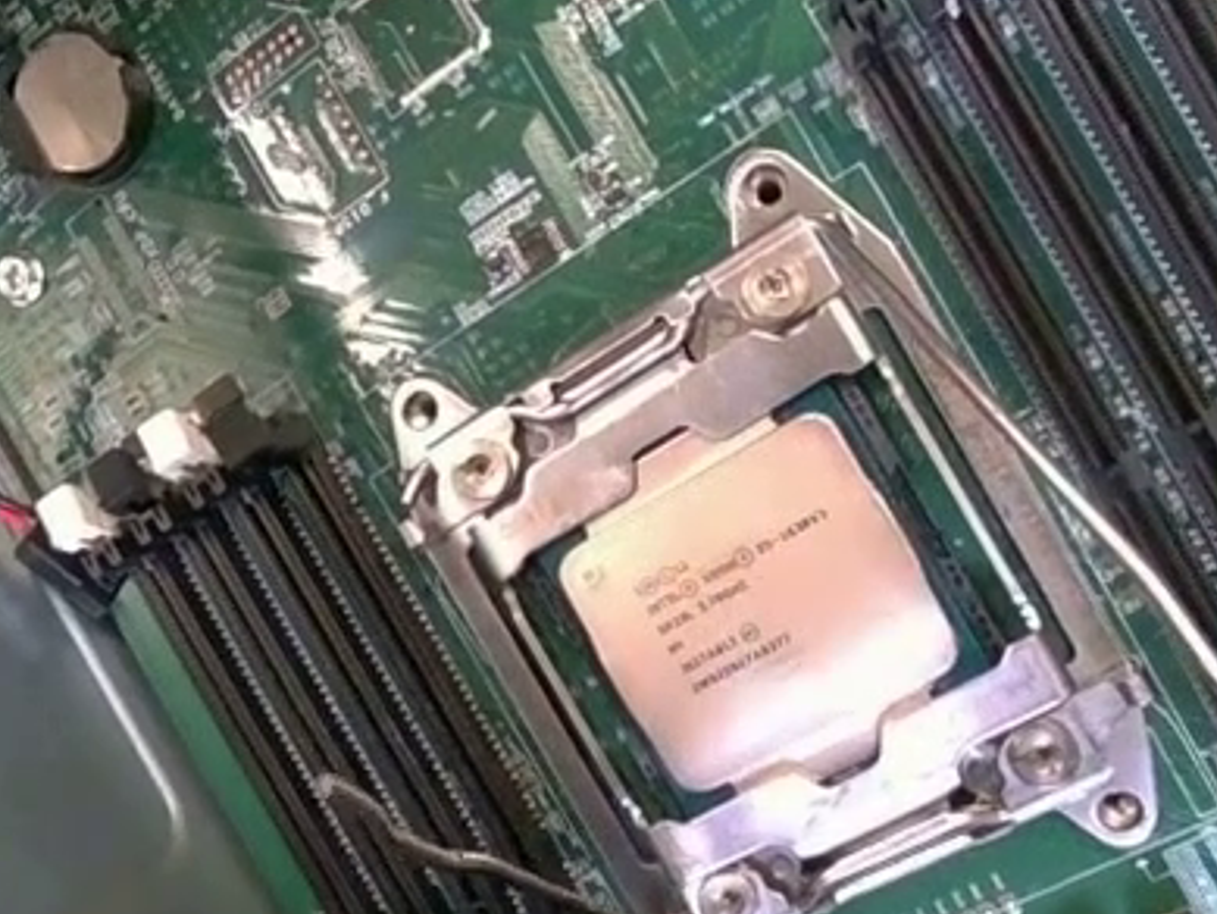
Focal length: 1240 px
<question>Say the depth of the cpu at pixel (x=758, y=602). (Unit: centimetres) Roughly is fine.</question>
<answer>16cm.</answer>
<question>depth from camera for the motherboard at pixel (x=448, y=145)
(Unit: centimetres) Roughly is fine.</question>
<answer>17cm.</answer>
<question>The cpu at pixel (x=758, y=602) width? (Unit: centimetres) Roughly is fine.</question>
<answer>4cm.</answer>
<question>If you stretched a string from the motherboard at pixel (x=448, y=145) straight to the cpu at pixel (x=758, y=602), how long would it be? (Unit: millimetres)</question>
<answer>77mm.</answer>
